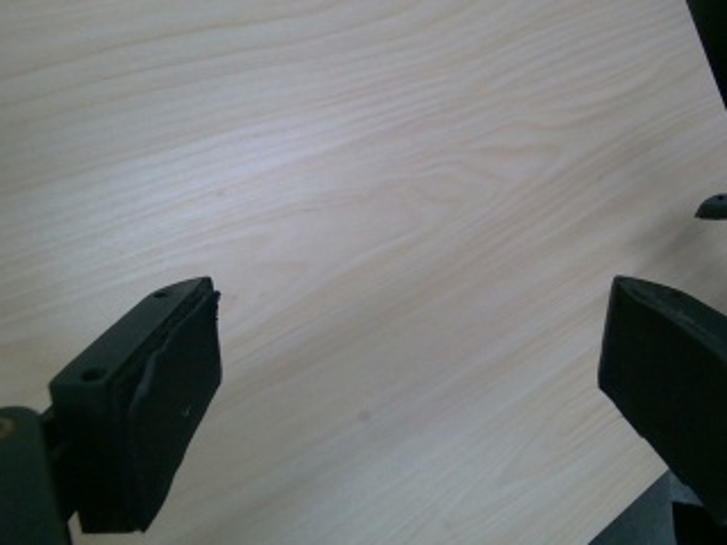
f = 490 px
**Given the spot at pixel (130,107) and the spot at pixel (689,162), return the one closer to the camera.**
spot at pixel (130,107)

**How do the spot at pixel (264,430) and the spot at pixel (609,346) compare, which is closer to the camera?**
spot at pixel (609,346)

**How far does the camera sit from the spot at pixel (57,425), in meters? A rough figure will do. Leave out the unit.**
0.06

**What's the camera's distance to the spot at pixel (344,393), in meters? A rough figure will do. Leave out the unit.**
0.26

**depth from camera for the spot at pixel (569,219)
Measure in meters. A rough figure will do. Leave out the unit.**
0.33

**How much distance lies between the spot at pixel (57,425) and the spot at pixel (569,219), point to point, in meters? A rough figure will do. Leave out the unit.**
0.32

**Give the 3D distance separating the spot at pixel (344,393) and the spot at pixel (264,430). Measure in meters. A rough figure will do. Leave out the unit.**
0.04

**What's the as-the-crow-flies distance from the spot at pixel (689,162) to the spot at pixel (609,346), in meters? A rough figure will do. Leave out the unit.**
0.37

